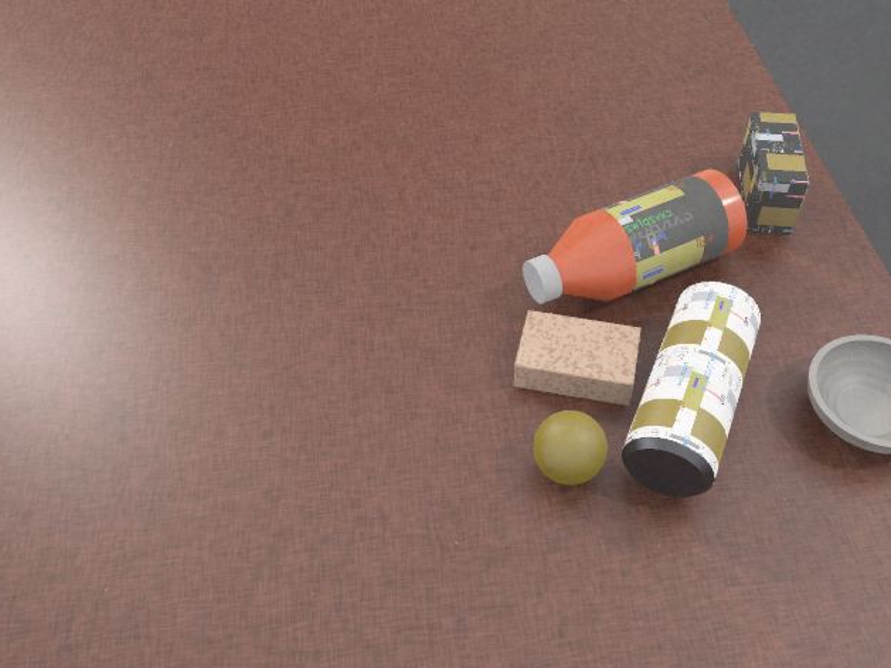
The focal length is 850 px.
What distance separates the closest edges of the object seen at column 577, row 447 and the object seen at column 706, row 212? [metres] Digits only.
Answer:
0.088
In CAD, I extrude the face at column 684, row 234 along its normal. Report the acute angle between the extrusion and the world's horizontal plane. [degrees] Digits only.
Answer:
39
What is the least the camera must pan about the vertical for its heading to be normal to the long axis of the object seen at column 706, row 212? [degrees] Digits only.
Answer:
25
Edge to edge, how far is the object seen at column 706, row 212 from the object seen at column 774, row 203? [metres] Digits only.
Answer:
0.028
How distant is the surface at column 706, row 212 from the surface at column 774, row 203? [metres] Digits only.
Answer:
0.073
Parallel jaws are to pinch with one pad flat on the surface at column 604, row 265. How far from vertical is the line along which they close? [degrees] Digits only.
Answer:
58
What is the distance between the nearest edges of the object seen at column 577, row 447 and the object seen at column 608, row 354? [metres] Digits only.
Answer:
0.029
